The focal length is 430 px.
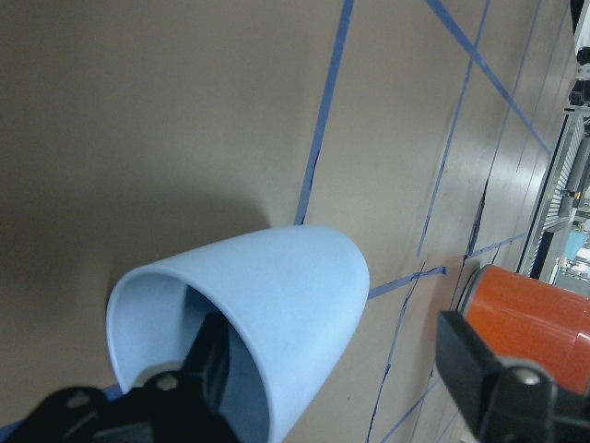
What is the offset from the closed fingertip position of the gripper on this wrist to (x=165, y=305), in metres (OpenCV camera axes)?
(-0.069, -0.003, 0.022)

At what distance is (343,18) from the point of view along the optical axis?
0.236 metres

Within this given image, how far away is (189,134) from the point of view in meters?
0.173

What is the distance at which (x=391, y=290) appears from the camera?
42.3 centimetres

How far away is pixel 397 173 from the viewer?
355 mm

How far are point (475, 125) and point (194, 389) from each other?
0.485 m

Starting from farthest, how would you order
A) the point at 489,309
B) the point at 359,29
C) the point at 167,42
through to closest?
1. the point at 489,309
2. the point at 359,29
3. the point at 167,42

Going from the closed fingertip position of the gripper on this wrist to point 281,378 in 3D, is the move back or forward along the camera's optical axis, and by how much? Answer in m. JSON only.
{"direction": "back", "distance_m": 0.055}

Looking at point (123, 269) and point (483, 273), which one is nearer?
point (123, 269)

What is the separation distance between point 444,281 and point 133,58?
534 mm

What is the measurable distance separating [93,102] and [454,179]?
1.400ft

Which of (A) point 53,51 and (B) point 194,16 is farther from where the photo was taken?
(B) point 194,16

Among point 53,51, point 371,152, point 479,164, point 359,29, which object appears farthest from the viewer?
point 479,164

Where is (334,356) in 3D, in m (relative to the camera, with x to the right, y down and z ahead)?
(0.013, 0.055, 0.174)

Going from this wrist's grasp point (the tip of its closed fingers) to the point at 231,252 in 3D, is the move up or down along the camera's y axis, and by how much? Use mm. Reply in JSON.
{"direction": "up", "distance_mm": 27}

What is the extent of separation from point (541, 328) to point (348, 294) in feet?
1.904

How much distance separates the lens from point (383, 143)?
1.046 ft

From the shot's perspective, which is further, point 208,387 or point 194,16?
point 194,16

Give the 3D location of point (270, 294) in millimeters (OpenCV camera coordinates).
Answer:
(-11, 25, 147)

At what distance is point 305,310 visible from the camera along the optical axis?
155mm

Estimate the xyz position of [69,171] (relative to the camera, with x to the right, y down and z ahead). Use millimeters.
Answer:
(-75, -16, 139)

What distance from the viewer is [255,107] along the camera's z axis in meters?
0.200

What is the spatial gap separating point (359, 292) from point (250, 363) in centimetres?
5.9

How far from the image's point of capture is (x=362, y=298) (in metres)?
0.205

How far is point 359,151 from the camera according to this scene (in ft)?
0.959

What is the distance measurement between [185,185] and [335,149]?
11.4cm

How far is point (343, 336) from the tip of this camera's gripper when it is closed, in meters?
0.022
